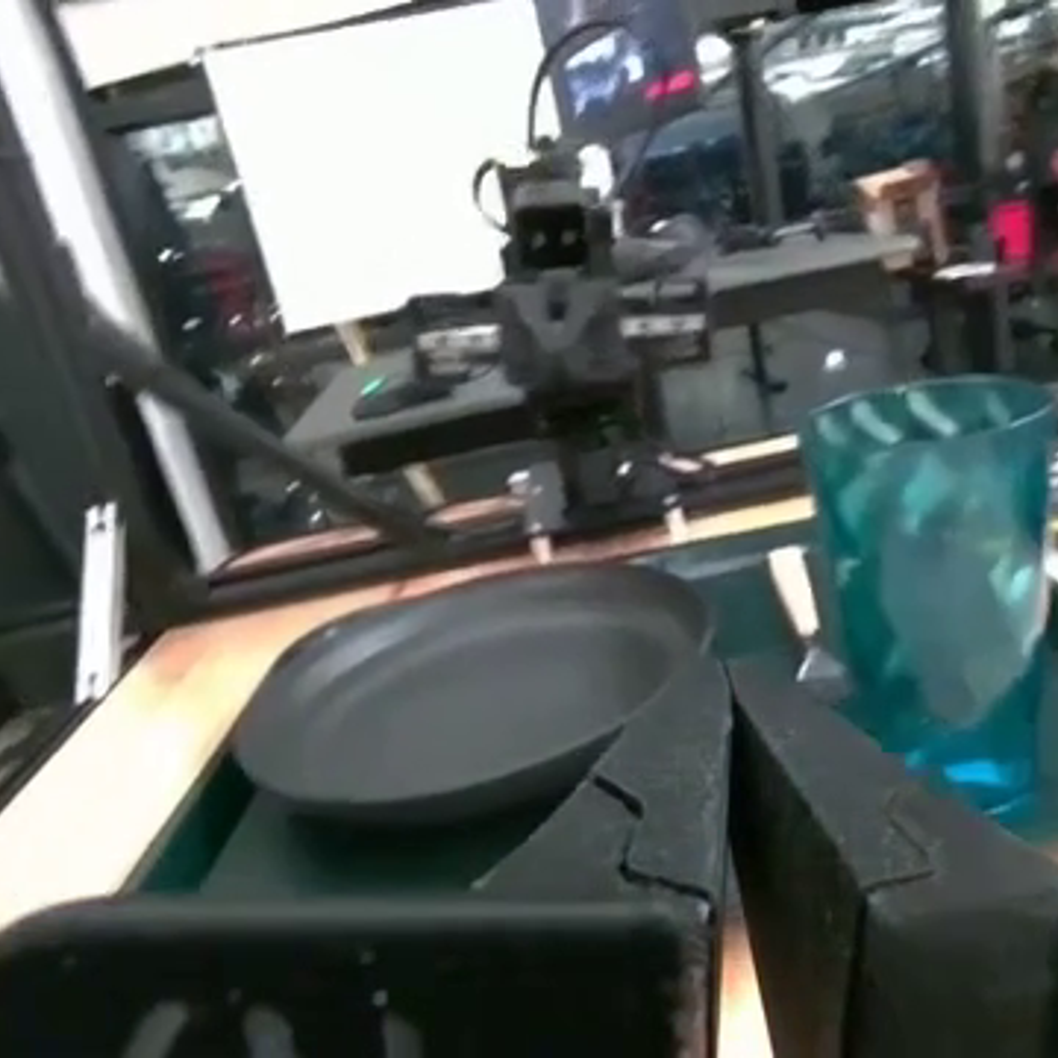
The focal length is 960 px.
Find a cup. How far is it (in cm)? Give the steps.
Pixel: (927, 451)
Edge pixels: (833, 593), (1047, 593)
Size in the image = 1047 − 833 = 214 px
Physical size ≈ 7.5 cm
Depth = focal length × physical size ÷ size in the image = 960 × 7.5 ÷ 214 = 33.6 cm
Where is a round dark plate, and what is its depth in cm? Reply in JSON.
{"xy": [436, 709], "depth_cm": 53.1}
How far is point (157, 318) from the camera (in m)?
3.332
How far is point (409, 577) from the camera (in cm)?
76.1
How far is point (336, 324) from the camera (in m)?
2.952
